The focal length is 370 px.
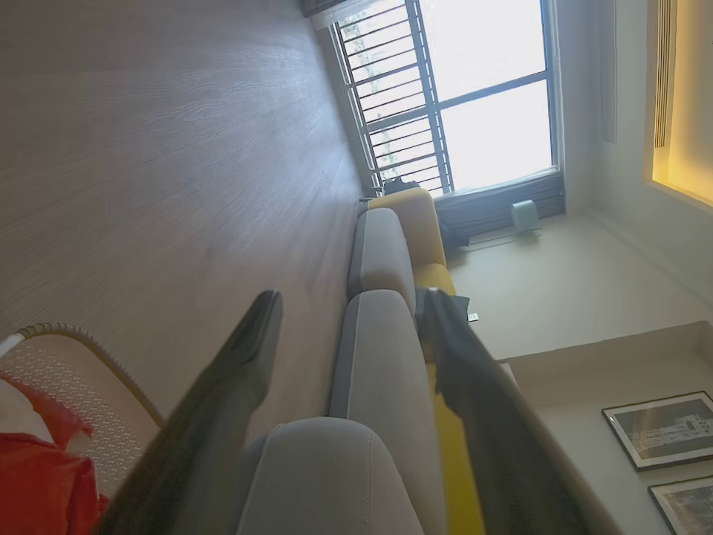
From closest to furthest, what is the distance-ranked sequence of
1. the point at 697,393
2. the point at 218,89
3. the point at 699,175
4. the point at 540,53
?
the point at 218,89, the point at 697,393, the point at 699,175, the point at 540,53

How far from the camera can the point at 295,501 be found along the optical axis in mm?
621

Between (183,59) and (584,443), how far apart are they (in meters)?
2.51

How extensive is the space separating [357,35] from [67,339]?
11.277ft

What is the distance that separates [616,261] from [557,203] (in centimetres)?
93.2

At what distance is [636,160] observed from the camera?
8.768 feet

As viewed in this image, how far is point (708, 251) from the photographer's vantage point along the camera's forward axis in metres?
2.20

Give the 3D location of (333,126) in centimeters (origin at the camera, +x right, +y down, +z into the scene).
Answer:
(-18.0, -106.6, 273.8)

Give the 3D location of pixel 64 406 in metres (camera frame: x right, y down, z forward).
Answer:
(-0.349, 0.166, 0.433)

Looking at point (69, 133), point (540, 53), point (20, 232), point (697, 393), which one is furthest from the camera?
point (540, 53)

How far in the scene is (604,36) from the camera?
2658 millimetres

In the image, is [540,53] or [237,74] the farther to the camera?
[540,53]

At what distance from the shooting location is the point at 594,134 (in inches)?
121.53

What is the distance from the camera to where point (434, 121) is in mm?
3378

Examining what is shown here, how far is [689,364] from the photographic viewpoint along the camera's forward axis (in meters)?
2.16

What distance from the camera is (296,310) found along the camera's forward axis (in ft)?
4.38

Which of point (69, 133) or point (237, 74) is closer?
point (69, 133)

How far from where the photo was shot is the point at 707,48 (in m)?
2.04

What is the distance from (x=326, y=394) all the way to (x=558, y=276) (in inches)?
87.11

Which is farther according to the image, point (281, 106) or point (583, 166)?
point (583, 166)

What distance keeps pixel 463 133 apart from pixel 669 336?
230.3cm

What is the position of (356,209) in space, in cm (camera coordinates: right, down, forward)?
(-0.1, -45.1, 285.3)

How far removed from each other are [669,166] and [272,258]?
3.03m
